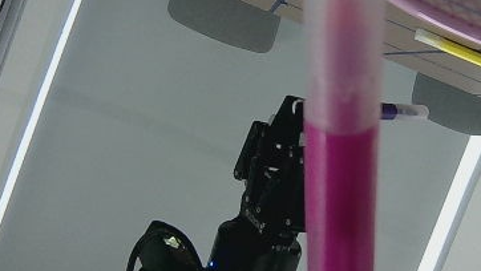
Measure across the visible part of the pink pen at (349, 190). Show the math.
True size ≈ 1.5 cm
Endpoints: (306, 190), (375, 190)
Size in pixels = 375 - 306 = 69 px
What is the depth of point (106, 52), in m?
2.461
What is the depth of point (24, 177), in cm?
248.0
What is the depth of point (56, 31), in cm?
242.8
